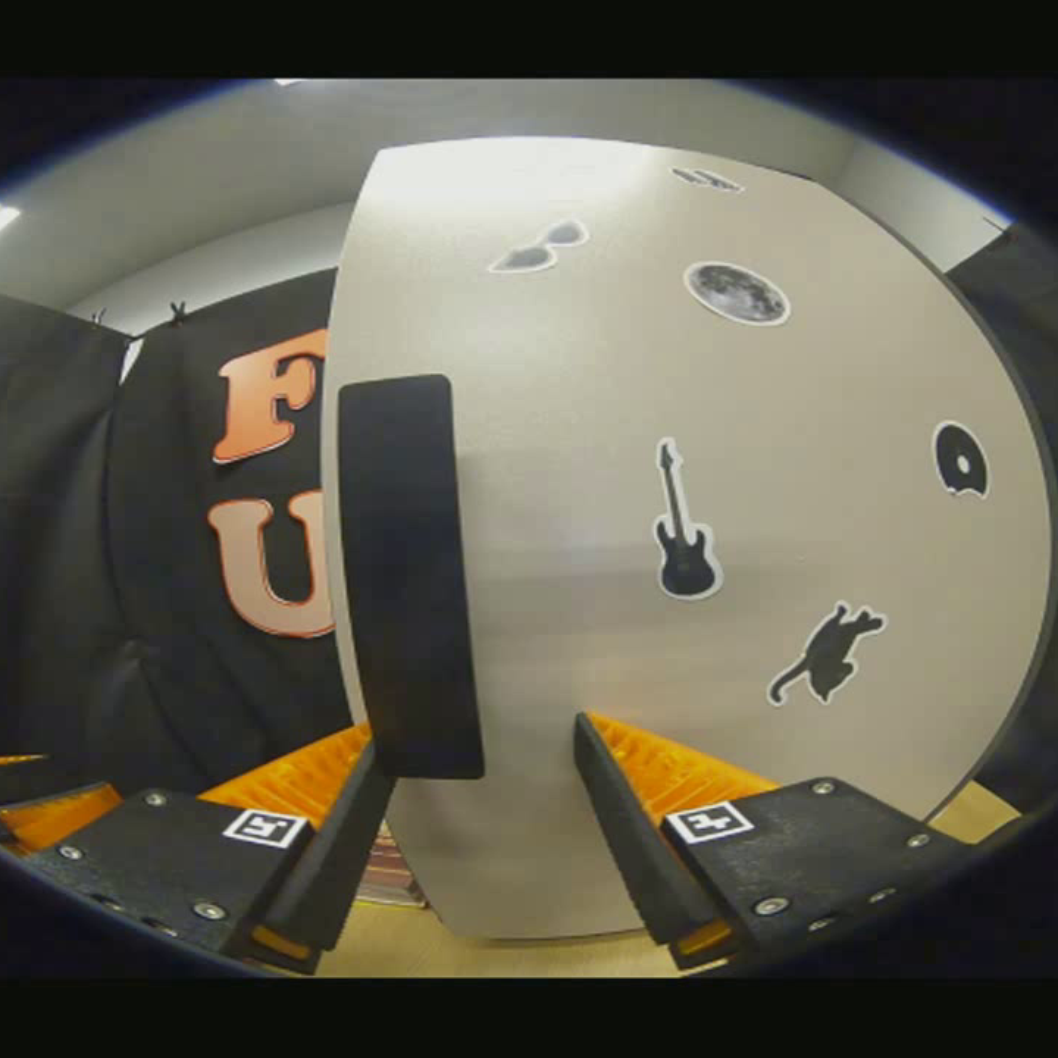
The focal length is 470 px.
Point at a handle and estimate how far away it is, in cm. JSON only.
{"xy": [407, 587], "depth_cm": 11.3}
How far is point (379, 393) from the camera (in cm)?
11.3
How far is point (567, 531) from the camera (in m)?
0.146
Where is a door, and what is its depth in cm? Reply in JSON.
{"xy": [713, 707], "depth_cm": 14.1}
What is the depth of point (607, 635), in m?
0.145
